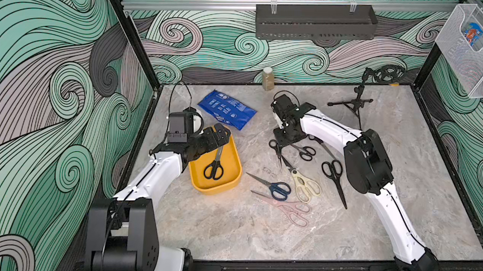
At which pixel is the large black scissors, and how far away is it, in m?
(329, 169), 0.969 m
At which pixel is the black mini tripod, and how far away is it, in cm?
(356, 103), 107.6 cm
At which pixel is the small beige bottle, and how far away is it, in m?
(267, 77), 1.157 m
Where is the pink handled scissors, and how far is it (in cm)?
(296, 211), 87.1 cm
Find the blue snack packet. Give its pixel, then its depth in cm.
(228, 110), 110.6 cm
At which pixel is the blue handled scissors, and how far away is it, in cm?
(279, 190), 91.2 cm
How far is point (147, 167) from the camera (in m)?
0.562
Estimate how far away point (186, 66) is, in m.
1.195
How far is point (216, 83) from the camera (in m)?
1.286
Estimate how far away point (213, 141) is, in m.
0.804
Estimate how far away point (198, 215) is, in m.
0.868
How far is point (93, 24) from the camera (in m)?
0.866
